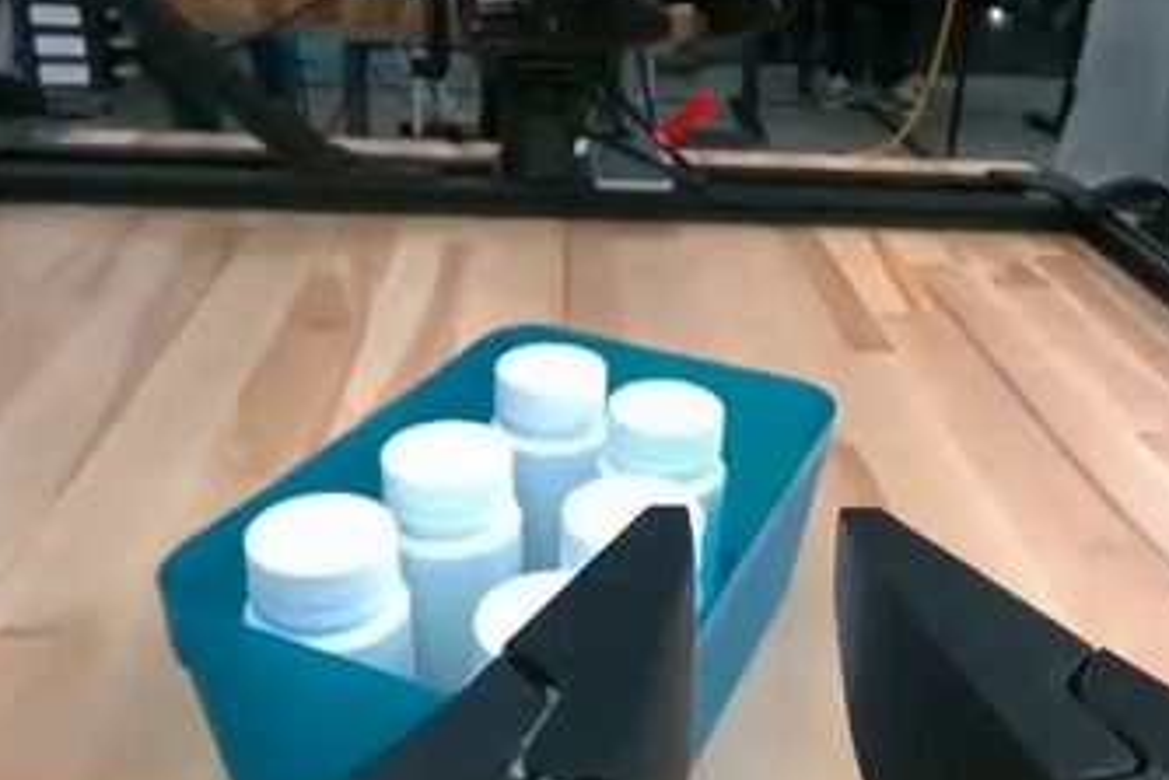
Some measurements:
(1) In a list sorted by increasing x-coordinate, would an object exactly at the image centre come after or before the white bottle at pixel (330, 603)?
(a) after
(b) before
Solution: (a) after
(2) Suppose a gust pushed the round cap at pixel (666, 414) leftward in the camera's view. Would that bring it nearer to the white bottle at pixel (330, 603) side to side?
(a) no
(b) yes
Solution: (b) yes
